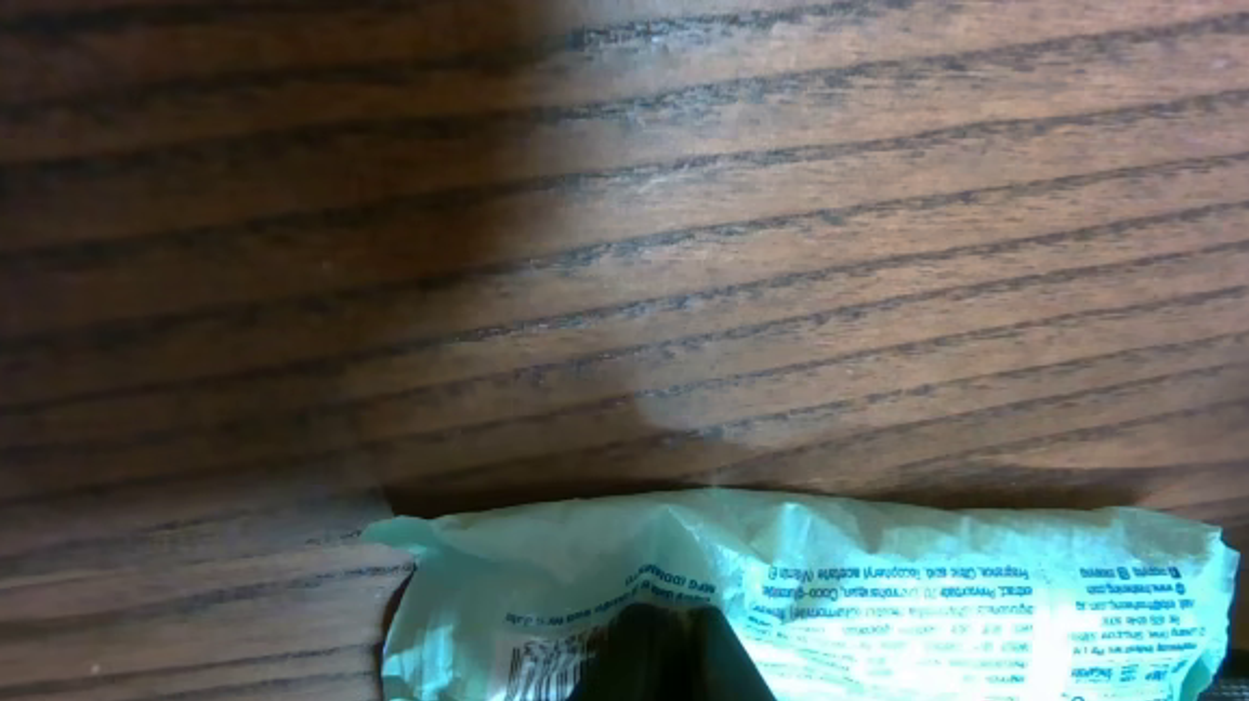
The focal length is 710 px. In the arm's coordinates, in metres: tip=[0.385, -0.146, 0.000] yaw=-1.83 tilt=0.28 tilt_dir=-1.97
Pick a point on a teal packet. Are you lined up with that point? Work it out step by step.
Teal packet: at (988, 645)
Going straight down, the gripper lands at: (663, 640)
Offset right in the picture ≈ 0.044 m
Offset up in the picture ≈ -0.001 m
Picture right, in the arm's axes = (cos(yaw), sin(yaw)) = (cos(-1.83), sin(-1.83)) = (-0.256, -0.967)
Picture up, in the arm's axes = (-sin(yaw), cos(yaw)) = (0.967, -0.256)
Move = offset right × picture right + offset up × picture up = 0.044 × (-0.256, -0.967) + (-0.001) × (0.967, -0.256) = (-0.012, -0.042) m
Goal = tip + move = (0.385, -0.146) + (-0.012, -0.042) = (0.373, -0.188) m
Length of the move = √((-0.012)² + (-0.042)²) = 0.044 m
Lined up (within 0.02 m)? 0.044 ≥ 0.02, so no
